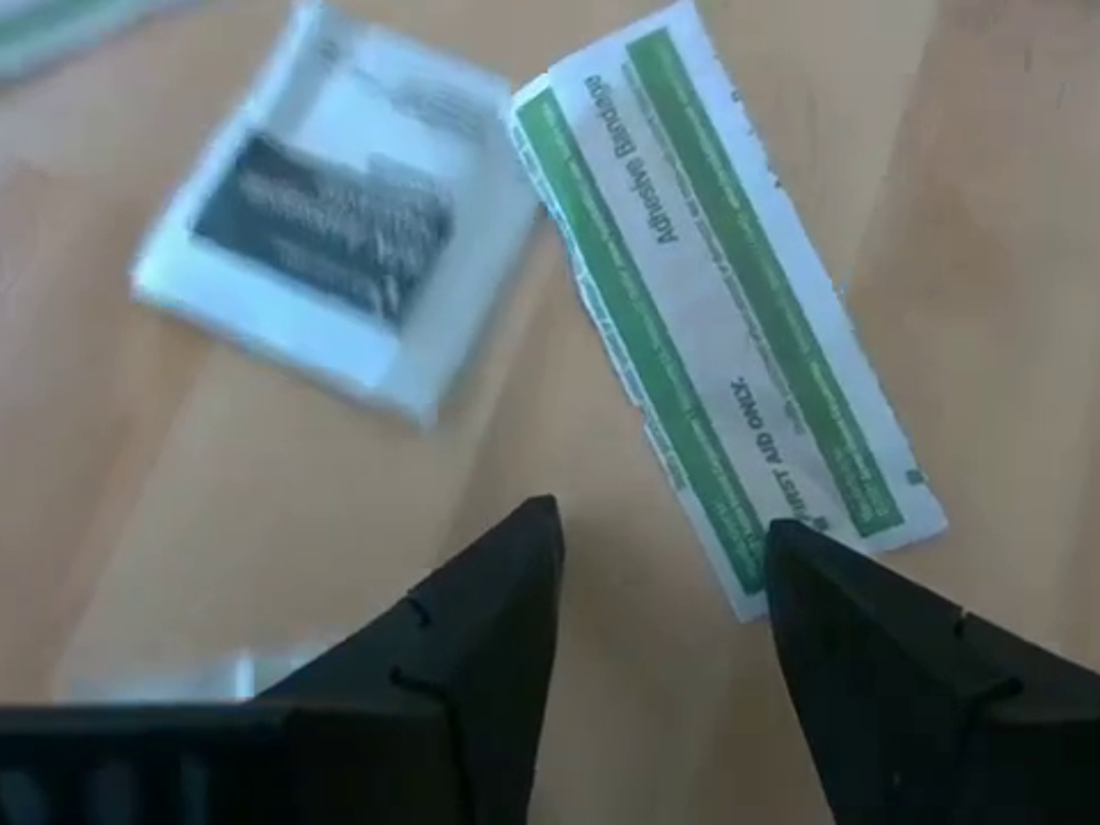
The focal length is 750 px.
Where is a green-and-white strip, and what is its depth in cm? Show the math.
Pixel: (734, 321)
Edges: (613, 362), (820, 261)
Span in pixels = sqrt((820 - 613)**2 + (362 - 261)**2) = 230 px
True span ~ 3.8 cm
Depth = focal length * true span / span in pixels = 750 * 3.8 / 230 = 12.4 cm
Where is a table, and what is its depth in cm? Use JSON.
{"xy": [1091, 273], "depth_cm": 12.2}
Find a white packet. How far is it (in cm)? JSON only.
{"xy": [340, 211], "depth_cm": 11.6}
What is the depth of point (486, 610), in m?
0.075
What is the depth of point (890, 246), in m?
0.121
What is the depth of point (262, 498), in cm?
10.5
